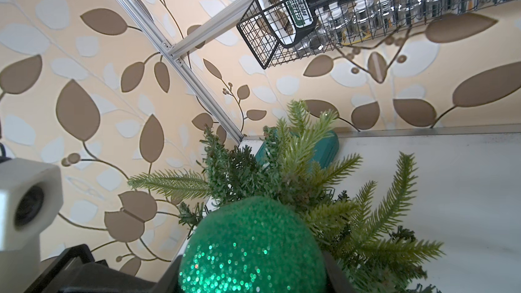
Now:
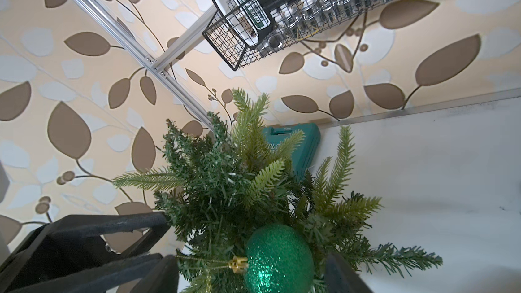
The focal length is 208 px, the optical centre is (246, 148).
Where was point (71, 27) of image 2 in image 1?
[88, 1]
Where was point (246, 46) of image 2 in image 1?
[278, 44]
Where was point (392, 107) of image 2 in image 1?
[420, 125]
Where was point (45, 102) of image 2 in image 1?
[55, 78]
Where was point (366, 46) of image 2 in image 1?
[404, 58]
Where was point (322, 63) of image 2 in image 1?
[352, 70]
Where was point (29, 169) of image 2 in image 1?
[34, 148]
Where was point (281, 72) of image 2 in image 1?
[306, 74]
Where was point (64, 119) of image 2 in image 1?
[74, 98]
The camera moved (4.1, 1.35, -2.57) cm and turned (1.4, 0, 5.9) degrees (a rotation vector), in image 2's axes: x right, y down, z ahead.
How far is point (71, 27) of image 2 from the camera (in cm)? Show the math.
Same point in image 1: (88, 1)
Lens distortion: small, but non-square pixels can throw off triangulation
Depth by eye: about 61.2 cm
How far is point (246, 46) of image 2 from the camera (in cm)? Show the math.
Same point in image 1: (278, 44)
Lens distortion: small, but non-square pixels can throw off triangulation
Depth by eye: about 38.2 cm
